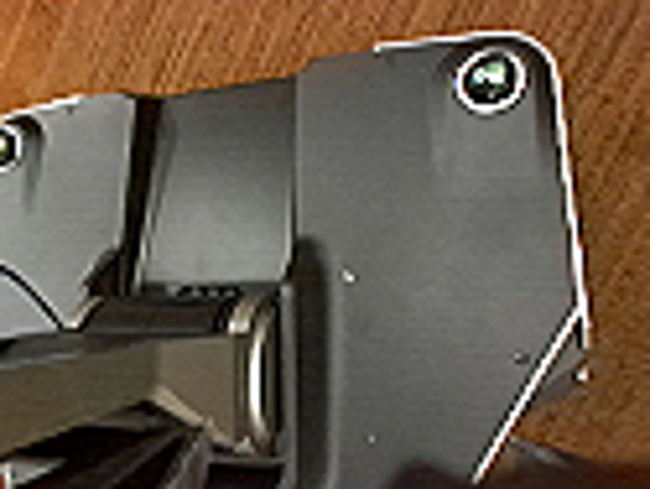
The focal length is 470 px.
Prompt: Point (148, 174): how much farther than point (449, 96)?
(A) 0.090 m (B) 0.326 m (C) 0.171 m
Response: (A)

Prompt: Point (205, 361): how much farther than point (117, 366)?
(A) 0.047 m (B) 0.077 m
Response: (B)

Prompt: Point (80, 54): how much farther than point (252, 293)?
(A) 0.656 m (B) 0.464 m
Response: (B)

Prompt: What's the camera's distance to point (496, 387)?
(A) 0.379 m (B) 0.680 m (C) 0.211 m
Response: (A)

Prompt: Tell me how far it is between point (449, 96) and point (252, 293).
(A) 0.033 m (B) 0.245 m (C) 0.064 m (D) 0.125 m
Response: (B)

